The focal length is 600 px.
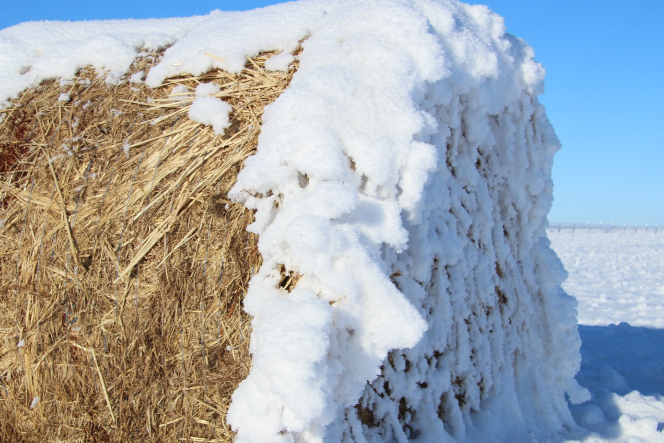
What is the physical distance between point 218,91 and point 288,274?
2.68 feet

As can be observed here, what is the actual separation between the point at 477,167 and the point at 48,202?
1961 mm

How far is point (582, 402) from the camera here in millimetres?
3308

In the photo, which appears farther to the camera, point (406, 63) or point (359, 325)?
point (406, 63)

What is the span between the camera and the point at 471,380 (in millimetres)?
2725

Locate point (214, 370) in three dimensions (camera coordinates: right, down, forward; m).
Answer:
(-0.44, 0.55, 2.18)

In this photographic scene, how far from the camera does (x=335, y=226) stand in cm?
196

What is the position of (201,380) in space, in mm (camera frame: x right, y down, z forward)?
(-486, 592, 2189)

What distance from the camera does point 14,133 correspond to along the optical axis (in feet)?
8.60

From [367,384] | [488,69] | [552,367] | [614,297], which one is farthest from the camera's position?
[614,297]

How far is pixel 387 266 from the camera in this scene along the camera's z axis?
2.09 meters

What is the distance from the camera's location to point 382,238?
2045 millimetres

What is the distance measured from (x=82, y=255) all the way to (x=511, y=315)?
2.07 metres

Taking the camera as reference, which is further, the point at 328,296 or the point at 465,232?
the point at 465,232

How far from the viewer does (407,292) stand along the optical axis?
230 cm

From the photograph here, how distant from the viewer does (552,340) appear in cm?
320

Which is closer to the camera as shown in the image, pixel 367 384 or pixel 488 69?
pixel 367 384

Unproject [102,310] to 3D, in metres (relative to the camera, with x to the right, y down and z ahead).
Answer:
(-0.89, 0.34, 2.28)

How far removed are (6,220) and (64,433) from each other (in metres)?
0.91

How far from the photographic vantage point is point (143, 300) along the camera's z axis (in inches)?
87.3

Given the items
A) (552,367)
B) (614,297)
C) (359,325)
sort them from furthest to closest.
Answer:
1. (614,297)
2. (552,367)
3. (359,325)

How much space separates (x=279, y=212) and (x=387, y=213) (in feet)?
1.23

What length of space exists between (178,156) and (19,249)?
781mm
